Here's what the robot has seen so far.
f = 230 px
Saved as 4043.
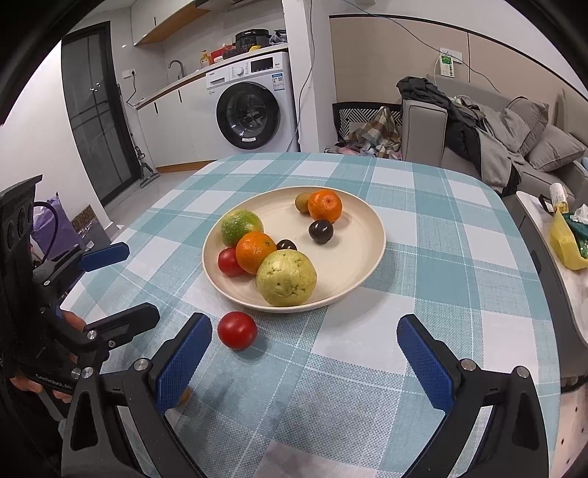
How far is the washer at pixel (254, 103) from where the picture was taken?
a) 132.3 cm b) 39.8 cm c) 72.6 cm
a
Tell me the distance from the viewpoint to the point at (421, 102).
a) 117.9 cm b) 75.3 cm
b
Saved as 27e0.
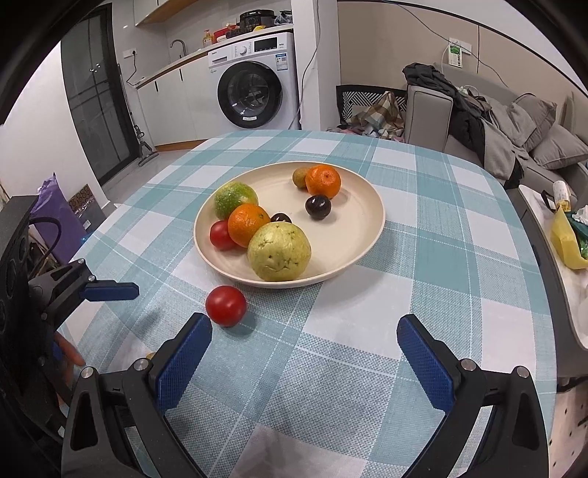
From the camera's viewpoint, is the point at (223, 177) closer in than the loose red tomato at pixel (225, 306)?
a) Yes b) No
b
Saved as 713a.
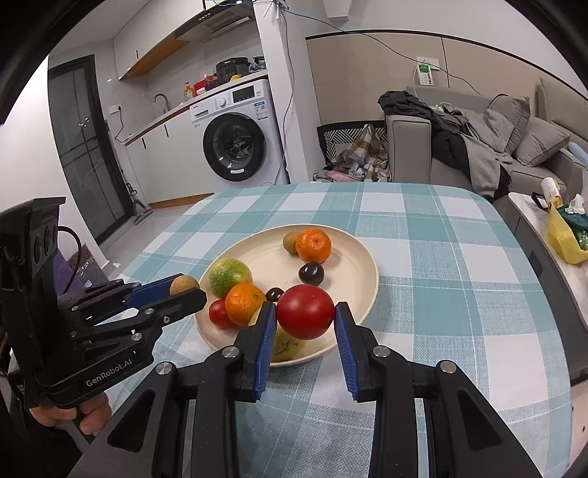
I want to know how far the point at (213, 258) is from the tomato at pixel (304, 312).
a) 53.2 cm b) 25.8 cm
b
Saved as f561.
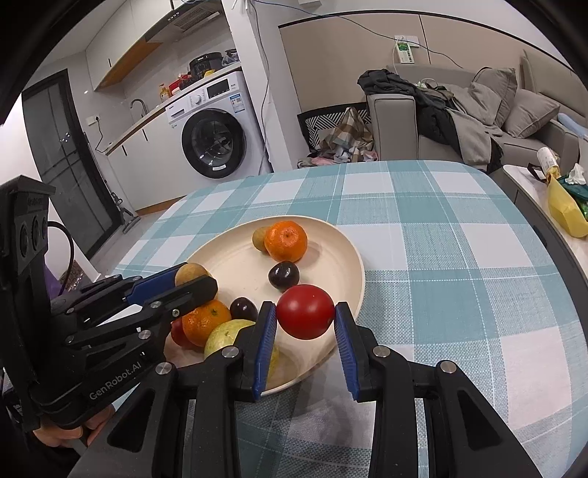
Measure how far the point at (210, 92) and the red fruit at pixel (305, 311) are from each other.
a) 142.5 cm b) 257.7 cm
a
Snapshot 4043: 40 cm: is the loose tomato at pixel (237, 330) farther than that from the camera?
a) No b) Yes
a
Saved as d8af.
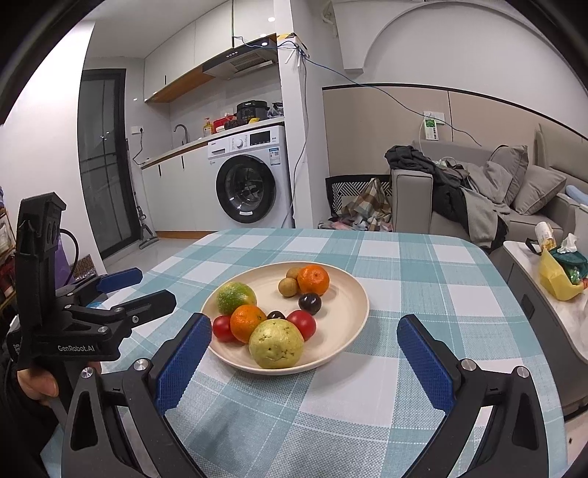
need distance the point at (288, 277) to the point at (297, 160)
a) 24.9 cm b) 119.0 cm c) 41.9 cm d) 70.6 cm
b
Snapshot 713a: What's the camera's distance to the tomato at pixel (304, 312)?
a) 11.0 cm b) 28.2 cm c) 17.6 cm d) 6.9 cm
a
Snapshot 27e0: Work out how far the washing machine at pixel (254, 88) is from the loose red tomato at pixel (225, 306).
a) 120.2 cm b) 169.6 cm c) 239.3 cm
b
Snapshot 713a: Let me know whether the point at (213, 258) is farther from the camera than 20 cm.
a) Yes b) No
a
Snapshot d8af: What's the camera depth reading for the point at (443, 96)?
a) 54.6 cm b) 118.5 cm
b
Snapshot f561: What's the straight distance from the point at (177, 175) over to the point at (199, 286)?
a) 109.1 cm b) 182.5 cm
b
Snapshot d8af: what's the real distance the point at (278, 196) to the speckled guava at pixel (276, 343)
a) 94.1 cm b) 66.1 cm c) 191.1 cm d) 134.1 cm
d
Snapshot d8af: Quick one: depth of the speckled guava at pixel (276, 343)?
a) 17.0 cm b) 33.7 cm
a
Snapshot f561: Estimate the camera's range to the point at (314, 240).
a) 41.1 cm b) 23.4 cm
b
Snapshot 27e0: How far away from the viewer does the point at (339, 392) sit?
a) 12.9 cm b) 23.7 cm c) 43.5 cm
a
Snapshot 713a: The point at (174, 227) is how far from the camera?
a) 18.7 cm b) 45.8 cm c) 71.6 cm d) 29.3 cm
b
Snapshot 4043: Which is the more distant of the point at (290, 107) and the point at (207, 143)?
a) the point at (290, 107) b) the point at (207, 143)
b
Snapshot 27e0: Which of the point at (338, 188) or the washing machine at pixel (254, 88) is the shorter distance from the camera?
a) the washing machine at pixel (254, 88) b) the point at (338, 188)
b
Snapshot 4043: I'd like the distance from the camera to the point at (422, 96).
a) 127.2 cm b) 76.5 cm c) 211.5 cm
b
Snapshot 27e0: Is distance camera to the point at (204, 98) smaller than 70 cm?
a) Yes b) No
b
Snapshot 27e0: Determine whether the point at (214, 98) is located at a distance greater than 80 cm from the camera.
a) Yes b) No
a
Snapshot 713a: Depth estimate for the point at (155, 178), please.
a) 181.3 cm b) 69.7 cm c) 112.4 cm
a
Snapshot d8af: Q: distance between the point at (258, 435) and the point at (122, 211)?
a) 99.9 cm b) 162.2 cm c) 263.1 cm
c
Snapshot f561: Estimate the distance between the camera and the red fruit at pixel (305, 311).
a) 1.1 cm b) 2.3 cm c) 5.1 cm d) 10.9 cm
d
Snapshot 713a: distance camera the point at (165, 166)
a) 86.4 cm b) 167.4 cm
b
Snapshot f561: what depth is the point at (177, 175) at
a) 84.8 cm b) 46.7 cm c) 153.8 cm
c
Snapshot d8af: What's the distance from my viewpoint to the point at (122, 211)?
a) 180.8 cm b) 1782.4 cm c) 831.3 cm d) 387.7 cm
a
